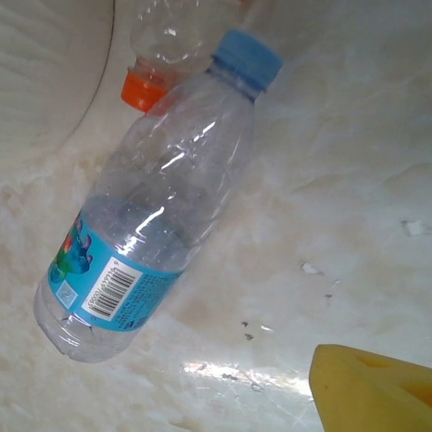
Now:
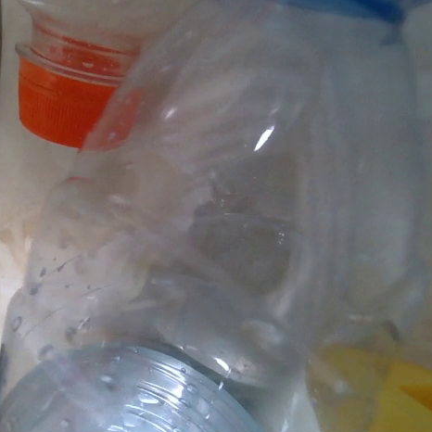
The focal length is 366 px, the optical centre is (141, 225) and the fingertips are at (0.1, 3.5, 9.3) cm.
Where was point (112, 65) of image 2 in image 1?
[163, 82]
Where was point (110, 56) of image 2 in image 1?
[164, 78]
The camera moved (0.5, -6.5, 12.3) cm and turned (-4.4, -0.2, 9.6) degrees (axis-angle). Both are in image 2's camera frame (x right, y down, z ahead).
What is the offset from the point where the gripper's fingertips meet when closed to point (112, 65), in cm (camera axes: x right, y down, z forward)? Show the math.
Match in image 1: (163, 82)
Lens distortion: small, but the point shifts too little to triangulate reliably
Estimated depth ≈ 8.6 cm
Right of the camera = (x − centre x) × depth / focal length = (112 − 141) × 8.6 / 366 = -0.7 cm
Down from the camera = (y − centre y) × depth / focal length = (65 − 225) × 8.6 / 366 = -3.8 cm
Offset = (right, down, depth) − fingertips = (-0.7, -3.8, 8.6) − (0.1, 3.5, 9.3) = (-0.8, -7.3, -0.7) cm
Between the fingers? no
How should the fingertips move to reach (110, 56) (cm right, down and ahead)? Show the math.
Match in image 1: (164, 78)
Lens distortion: small
With the camera's turn undone = (164, 78) rotated by (4.4, 0.2, -9.6) degrees = (138, 42)
Parallax in x = 138 − 110 = 28 px
Pixels from centre = 138 − 141 = -3 px
Depth = (focal length × move right − pixels from centre × move ahead) / parallax = (366 × 0.5 − (-3) × 12.3) / 28 = (183 − (-36.9)) / 28 = 219.9 / 28 = 7.9 cm
Right of the camera = (x − centre x) × depth / focal length = (110 − 141) × 7.9 / 366 = -0.7 cm
Down from the camera = (y − centre y) × depth / focal length = (56 − 225) × 7.9 / 366 = -3.6 cm
Offset = (right, down, depth) − fingertips = (-0.7, -3.6, 7.9) − (0.1, 3.5, 9.3) = (-0.8, -7.1, -1.4) cm
Between the fingers? no
